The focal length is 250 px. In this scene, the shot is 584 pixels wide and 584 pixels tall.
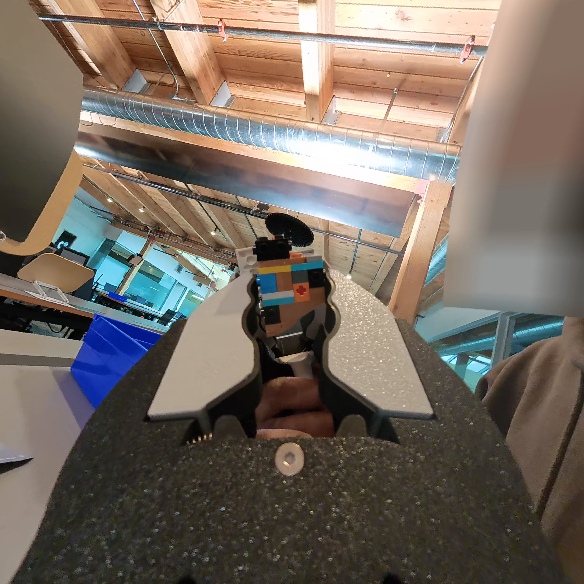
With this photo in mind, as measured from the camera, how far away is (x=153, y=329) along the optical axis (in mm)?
2421

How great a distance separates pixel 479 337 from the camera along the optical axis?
12.494 feet

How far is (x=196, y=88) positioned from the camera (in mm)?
2458

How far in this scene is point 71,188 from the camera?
477 mm

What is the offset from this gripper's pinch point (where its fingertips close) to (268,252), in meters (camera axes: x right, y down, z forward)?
(-0.011, -0.009, -0.026)

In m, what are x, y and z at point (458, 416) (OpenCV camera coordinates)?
(0.041, 0.031, 0.061)

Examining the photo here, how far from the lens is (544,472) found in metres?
0.203

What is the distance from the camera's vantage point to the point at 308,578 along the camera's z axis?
0.037m

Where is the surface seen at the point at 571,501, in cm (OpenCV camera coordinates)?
(20.0, 15.0, 17.5)

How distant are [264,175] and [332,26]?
1278mm

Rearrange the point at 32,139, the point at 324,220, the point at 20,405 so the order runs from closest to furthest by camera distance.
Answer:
1. the point at 20,405
2. the point at 32,139
3. the point at 324,220

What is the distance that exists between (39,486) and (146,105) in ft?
10.598

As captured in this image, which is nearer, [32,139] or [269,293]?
[269,293]

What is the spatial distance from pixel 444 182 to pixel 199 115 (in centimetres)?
219.1

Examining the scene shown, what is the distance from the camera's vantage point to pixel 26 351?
1.390ft

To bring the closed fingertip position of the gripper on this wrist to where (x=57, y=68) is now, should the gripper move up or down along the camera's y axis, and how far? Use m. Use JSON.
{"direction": "up", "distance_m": 0.427}

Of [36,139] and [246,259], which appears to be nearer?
[246,259]

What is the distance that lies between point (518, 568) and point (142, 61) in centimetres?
432.4

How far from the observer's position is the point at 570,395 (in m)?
0.219

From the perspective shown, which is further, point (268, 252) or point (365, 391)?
point (268, 252)

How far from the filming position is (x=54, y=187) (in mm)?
447

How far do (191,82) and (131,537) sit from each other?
332.8 cm

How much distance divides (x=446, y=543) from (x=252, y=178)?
3.020 meters

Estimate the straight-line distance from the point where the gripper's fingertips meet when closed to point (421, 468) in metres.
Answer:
0.109

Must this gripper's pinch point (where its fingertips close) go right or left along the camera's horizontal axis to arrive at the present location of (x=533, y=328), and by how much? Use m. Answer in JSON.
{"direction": "right", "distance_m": 2.736}

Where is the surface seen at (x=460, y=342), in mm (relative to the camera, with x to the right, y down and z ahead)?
(2944, 884, 4277)

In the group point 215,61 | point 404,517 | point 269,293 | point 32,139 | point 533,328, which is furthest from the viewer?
point 533,328
